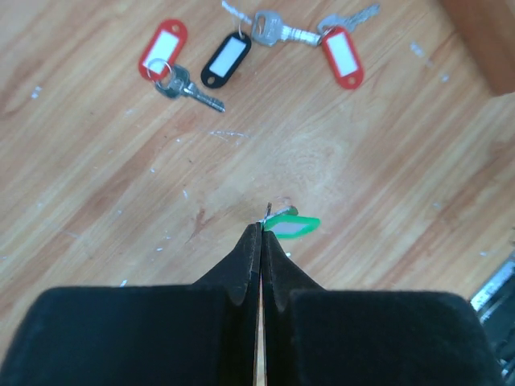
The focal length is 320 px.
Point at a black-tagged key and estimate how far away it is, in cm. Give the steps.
Pixel: (231, 52)
Endpoints: (206, 86), (245, 34)
Span in the image = √((245 − 206)² + (86 − 34)²) = 65 px
Physical span ≈ 4.8 cm
Depth = focal length × physical span ÷ span in the image = 320 × 4.8 ÷ 65 = 23.6 cm
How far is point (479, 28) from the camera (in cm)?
22.9
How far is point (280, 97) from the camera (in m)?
0.24
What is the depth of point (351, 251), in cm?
24.8
